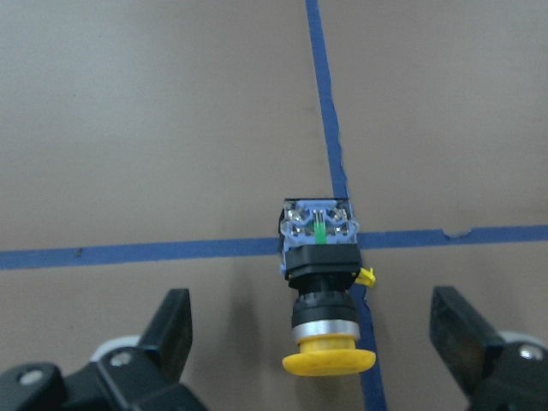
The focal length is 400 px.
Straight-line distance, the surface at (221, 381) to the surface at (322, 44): 9.0 in.
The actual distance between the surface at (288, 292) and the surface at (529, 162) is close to 7.0 in.
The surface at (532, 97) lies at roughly 11.0 in from the camera.
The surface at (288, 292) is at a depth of 7.9 in.
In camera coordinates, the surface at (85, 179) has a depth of 8.7 in.
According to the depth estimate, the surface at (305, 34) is 11.4 in from the camera.
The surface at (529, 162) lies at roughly 10.0 in from the camera.
